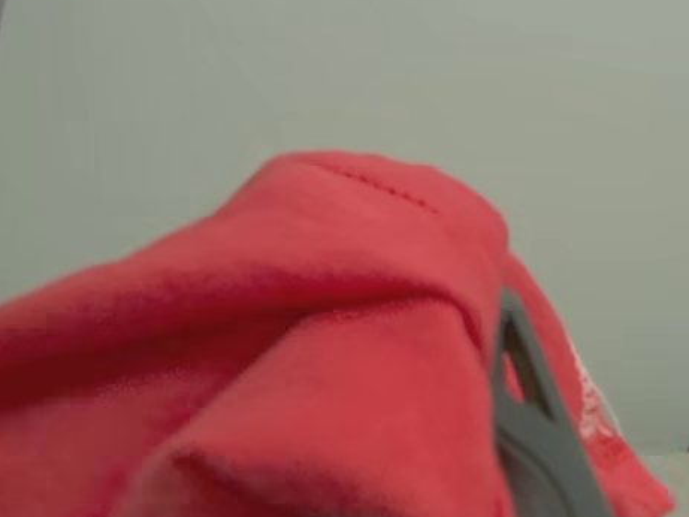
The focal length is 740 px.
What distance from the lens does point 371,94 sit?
595 mm

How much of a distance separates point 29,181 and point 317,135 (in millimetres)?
202

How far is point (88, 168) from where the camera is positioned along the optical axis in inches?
20.92

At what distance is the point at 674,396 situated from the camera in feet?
3.394

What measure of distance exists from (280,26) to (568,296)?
45.8 centimetres

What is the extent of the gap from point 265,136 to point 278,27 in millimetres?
81

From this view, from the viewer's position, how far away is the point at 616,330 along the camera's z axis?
89.3 centimetres

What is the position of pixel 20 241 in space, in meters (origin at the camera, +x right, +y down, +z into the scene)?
(-0.216, -0.011, 0.536)

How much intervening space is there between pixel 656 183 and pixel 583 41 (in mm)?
229

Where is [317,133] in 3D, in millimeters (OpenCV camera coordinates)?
(-20, -98, 589)

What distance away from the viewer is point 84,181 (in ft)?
1.754

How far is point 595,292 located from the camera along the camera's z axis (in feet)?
2.757

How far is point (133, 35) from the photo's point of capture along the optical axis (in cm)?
50.3

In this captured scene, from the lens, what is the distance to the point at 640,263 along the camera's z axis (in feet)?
2.814

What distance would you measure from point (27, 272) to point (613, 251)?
59.7cm

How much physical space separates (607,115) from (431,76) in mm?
221

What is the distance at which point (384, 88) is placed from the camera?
1.962 ft

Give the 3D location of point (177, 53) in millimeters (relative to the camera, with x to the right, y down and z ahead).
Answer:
(-110, -138, 519)

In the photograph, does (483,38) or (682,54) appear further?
(682,54)
